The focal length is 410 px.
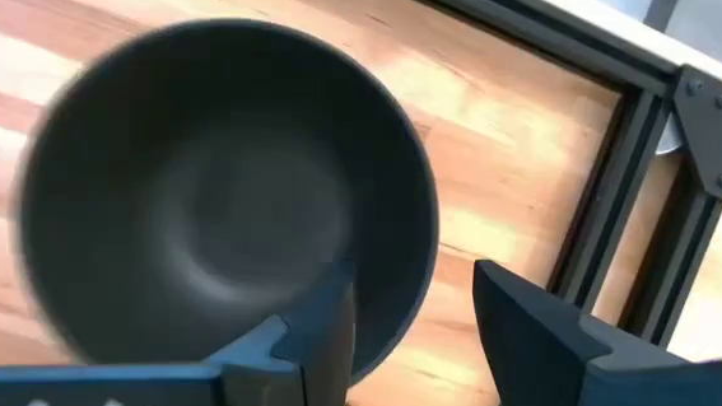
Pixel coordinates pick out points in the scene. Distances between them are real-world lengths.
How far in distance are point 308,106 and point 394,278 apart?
0.292 ft

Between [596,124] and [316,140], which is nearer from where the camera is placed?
[316,140]

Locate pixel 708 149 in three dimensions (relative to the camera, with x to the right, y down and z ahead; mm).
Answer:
(196, -30, 223)

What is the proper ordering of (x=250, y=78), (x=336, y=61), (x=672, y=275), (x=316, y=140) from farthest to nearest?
(x=672, y=275) → (x=316, y=140) → (x=250, y=78) → (x=336, y=61)

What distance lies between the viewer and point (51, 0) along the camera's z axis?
0.697 ft

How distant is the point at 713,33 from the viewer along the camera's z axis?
250mm

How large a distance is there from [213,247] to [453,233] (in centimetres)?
13.2

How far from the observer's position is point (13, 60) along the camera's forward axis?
214 mm

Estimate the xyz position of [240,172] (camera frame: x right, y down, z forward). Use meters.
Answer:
(-0.062, -0.016, 0.216)

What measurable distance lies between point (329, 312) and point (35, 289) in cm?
13.3

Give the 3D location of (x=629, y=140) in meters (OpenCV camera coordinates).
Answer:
(0.151, -0.035, 0.225)

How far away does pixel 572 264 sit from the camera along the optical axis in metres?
0.23

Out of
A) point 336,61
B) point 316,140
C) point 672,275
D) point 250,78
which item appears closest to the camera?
point 336,61

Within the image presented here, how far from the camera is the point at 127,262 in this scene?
191 millimetres

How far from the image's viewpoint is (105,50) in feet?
0.71

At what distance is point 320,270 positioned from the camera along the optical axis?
0.732 ft

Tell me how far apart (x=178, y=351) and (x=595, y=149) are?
0.25 metres

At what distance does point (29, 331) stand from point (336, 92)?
0.21m

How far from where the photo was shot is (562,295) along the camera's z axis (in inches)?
9.22

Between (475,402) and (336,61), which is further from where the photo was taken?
(475,402)

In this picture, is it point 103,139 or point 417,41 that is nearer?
point 103,139

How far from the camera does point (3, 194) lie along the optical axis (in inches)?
8.61

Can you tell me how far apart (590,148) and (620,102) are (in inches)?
1.23
